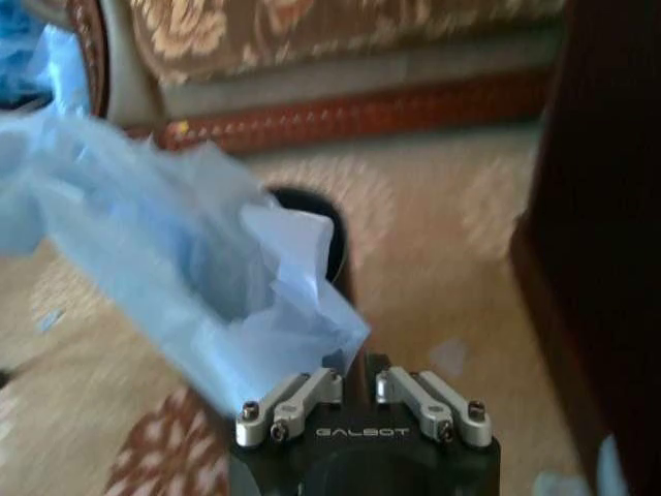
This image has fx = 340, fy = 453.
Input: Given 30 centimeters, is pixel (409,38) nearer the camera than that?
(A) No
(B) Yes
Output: A
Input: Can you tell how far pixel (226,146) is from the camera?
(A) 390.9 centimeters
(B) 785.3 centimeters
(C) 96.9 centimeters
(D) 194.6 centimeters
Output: C
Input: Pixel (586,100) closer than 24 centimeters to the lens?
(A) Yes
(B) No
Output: B
